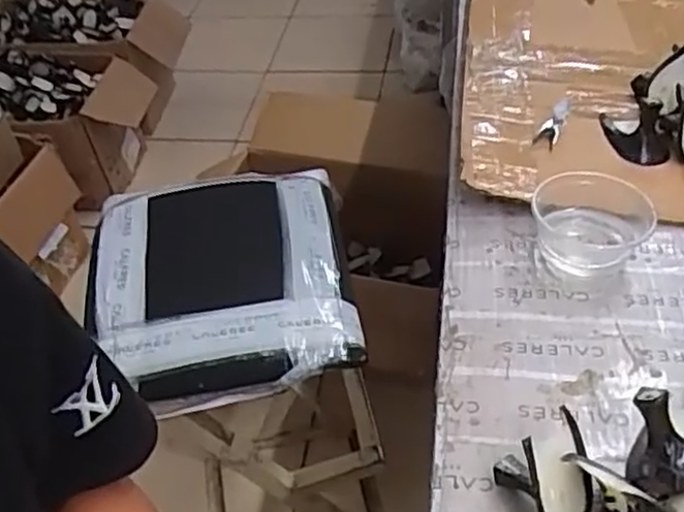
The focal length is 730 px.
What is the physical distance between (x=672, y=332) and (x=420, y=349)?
0.740m

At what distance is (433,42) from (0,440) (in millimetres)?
2033

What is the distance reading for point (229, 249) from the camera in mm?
1035

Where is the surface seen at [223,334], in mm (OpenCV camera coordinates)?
(-130, 87, 808)

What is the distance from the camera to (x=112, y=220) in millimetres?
965

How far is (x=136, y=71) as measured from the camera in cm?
202.6

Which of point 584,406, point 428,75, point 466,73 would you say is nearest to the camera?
point 584,406

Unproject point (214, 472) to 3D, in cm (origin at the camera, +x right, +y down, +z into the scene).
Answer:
(-23.2, 39.4, 133.4)

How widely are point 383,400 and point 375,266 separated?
28.9cm

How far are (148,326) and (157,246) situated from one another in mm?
247

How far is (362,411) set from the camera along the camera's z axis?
1119 millimetres

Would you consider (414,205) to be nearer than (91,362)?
No

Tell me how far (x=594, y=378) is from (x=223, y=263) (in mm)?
637

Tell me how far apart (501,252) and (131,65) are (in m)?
1.694

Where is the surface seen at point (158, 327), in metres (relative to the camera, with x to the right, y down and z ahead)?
(-0.203, 0.080, 0.813)

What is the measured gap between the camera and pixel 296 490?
104.4 cm

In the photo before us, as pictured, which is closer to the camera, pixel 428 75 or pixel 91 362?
pixel 91 362

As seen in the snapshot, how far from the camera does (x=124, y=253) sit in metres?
0.910

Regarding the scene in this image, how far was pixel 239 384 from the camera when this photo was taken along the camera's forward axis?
801 millimetres

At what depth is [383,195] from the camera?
1.541 metres

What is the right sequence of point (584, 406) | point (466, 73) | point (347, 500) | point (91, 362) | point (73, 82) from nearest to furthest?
1. point (91, 362)
2. point (584, 406)
3. point (466, 73)
4. point (347, 500)
5. point (73, 82)

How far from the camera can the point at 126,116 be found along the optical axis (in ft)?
6.334

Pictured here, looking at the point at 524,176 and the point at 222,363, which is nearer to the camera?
the point at 524,176
